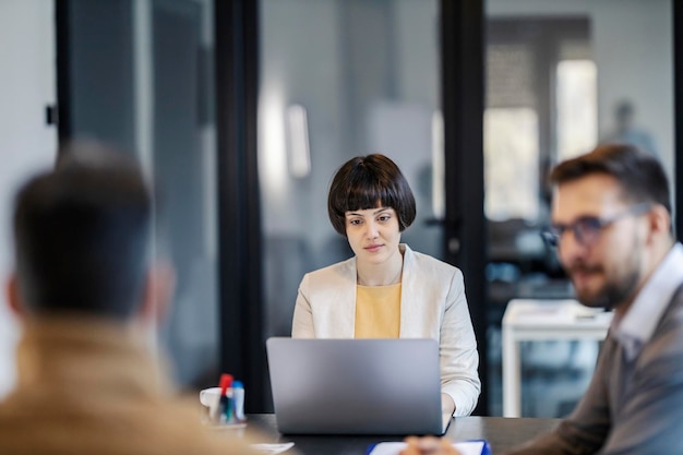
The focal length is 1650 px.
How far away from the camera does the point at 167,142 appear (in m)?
7.92

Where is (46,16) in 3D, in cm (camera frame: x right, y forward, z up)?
(-136, 764, 97)

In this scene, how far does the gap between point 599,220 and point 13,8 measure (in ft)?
15.1

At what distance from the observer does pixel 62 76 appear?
25.9 ft

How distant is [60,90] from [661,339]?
5.37 meters

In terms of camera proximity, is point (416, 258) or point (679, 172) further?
point (679, 172)

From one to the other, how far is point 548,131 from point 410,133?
0.63 meters

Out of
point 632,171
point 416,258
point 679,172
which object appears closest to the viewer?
point 632,171

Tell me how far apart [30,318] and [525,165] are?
564cm

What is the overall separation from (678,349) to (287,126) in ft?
16.5

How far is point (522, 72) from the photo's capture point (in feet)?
24.5

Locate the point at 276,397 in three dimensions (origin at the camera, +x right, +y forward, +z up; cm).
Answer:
(-16, 400, -41)

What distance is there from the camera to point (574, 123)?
7417 millimetres

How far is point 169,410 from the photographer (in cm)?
196

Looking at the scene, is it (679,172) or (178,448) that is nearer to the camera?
(178,448)

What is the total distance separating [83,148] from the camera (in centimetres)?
216

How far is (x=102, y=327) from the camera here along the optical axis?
198cm

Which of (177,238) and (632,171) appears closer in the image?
(632,171)

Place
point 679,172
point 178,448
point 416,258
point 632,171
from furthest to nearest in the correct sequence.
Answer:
point 679,172, point 416,258, point 632,171, point 178,448

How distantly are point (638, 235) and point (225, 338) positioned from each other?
4938 millimetres

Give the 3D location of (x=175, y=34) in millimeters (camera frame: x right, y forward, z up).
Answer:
(-792, 7871, 919)

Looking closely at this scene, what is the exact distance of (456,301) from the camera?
16.2ft

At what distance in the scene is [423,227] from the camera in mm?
7562
